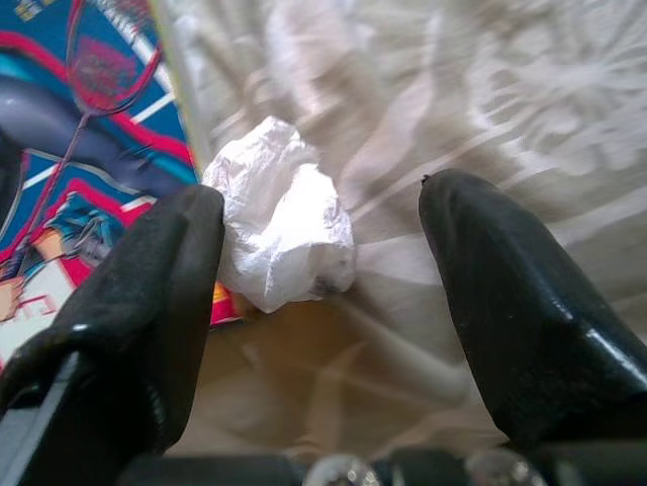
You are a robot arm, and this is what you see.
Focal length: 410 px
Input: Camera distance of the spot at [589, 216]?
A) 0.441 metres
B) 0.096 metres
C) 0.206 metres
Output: B)
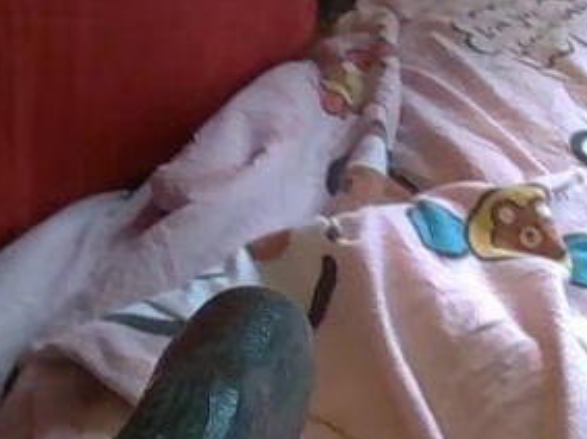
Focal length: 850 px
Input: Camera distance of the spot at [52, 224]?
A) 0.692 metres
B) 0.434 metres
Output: B)
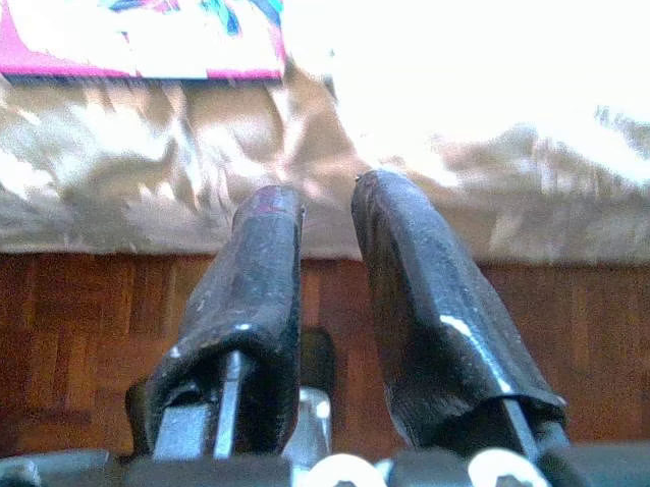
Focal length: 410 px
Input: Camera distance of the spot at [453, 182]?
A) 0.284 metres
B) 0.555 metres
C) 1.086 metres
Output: A)
